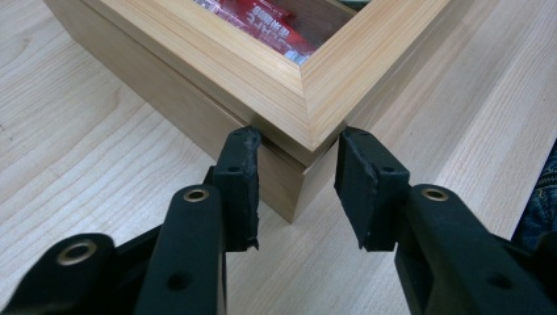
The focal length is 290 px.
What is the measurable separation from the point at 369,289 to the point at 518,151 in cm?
13.8

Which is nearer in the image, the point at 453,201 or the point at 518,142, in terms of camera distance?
the point at 453,201

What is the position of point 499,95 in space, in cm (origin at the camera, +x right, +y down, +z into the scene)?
(16.2, -4.6, 20.8)

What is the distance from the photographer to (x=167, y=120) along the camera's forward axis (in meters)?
0.192

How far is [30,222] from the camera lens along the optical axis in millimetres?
161

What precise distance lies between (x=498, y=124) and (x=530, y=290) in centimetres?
19.1

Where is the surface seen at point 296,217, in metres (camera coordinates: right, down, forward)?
(0.010, 0.033, 0.158)

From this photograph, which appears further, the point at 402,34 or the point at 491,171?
the point at 491,171

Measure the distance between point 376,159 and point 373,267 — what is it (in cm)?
9.8

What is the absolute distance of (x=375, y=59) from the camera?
0.313 feet

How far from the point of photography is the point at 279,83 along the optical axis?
9.1cm

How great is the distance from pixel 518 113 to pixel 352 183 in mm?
188

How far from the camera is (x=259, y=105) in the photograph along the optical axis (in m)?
0.091

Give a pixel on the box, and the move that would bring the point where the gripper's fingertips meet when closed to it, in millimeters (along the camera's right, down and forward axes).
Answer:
[196,59], offset (-36, -32, -1)

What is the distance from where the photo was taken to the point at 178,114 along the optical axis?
164 millimetres

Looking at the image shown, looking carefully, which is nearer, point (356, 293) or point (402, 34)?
point (402, 34)

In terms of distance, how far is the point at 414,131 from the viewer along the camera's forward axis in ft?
0.632

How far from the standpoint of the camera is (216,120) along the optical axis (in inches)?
4.66
